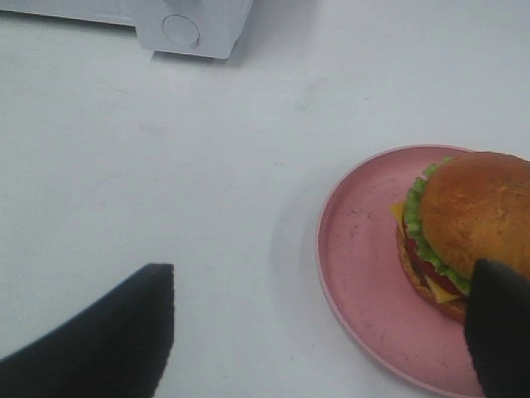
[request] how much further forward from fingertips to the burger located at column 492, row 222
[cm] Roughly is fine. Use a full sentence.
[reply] Depth-wise, along the approach, the burger located at column 492, row 222 lies in front of the fingers by 17 centimeters.
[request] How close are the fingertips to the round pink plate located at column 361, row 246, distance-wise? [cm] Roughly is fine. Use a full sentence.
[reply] The Euclidean distance from the gripper fingertips to the round pink plate located at column 361, row 246 is 27 centimeters.
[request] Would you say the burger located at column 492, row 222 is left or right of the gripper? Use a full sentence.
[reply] In this image, the burger located at column 492, row 222 sits on the gripper's right.
